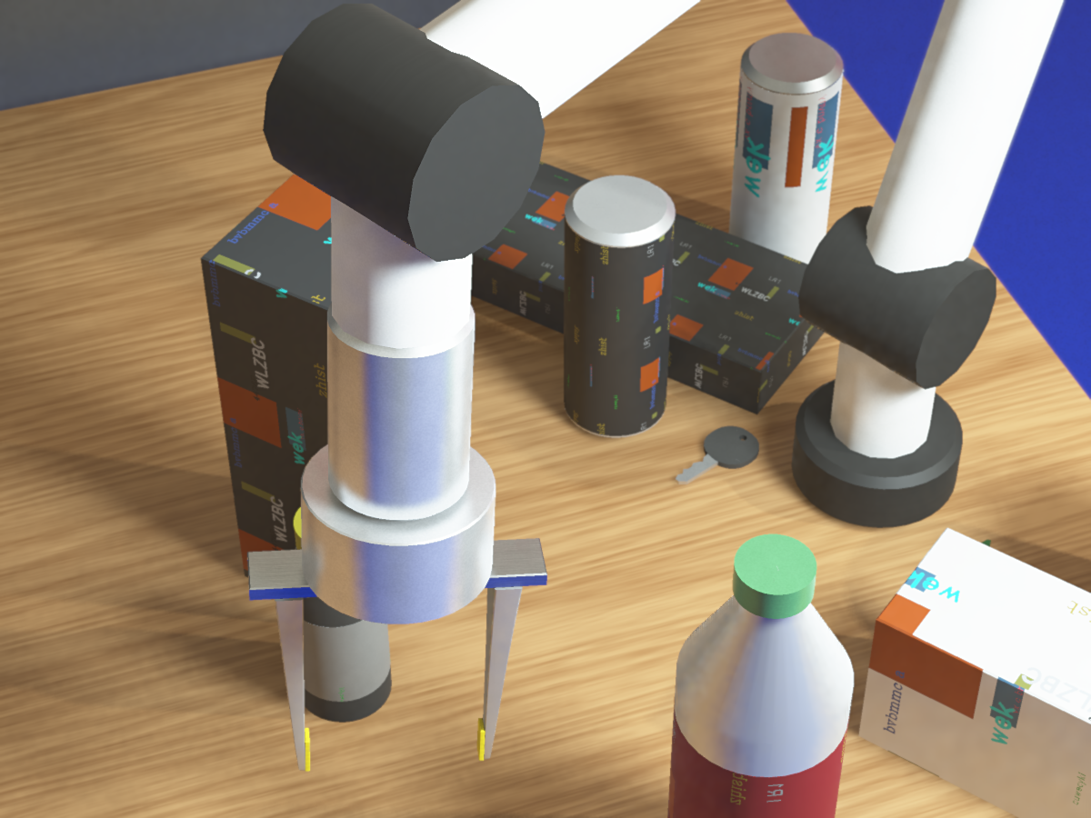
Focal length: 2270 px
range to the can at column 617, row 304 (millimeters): 1096
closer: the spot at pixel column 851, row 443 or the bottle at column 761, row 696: bottle at column 761, row 696
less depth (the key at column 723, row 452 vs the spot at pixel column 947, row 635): spot at pixel column 947, row 635
